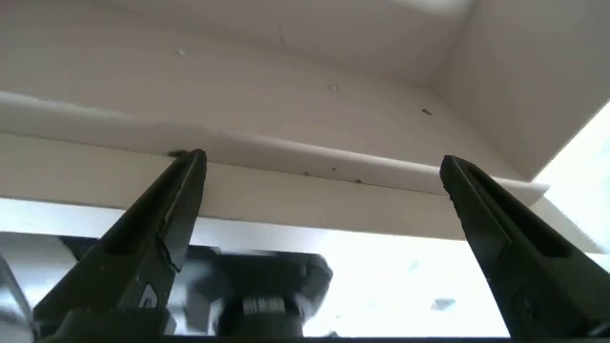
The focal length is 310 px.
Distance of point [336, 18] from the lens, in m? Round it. Roughly 0.24 m from the viewpoint.
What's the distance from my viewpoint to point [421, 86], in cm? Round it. 27 cm from the camera.
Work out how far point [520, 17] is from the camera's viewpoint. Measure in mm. I'd estimate 190 mm.
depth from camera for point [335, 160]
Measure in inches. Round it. Estimated at 6 in.
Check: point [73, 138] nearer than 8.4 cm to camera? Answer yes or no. no
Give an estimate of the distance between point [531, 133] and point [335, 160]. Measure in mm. ~117 mm
